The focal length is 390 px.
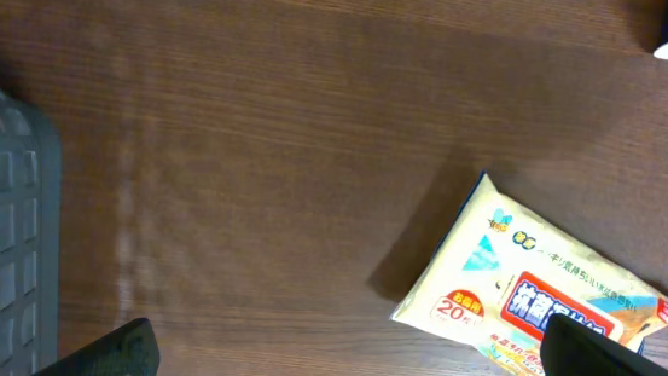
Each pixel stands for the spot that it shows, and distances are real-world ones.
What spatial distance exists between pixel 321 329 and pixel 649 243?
293mm

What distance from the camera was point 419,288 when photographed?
11.75 inches

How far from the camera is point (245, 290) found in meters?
0.325

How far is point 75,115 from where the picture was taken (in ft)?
1.002

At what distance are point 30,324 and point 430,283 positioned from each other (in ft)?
0.930

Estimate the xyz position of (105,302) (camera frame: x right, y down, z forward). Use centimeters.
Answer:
(-18.6, 9.4, 32.4)

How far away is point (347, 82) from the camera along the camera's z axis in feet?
1.000

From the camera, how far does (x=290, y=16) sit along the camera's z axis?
0.298m

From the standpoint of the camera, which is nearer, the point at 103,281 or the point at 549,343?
the point at 549,343

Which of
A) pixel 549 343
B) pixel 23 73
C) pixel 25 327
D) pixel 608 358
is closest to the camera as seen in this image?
pixel 608 358

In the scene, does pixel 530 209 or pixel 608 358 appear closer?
pixel 608 358

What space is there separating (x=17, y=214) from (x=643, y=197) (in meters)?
0.464

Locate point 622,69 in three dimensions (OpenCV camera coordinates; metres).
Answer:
(0.233, -0.096, 0.305)

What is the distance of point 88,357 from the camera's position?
74mm

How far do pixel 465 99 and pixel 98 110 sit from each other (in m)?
0.282

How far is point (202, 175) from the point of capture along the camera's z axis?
0.313 meters

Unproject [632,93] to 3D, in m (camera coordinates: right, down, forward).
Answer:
(0.243, -0.077, 0.307)

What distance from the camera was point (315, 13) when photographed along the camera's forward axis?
0.298 metres

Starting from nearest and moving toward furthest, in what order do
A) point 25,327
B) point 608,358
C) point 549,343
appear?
point 608,358 → point 549,343 → point 25,327

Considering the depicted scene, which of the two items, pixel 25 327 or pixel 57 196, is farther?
pixel 57 196

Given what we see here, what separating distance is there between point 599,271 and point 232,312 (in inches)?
11.72

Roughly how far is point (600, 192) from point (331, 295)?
242mm

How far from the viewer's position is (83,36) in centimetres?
29.9
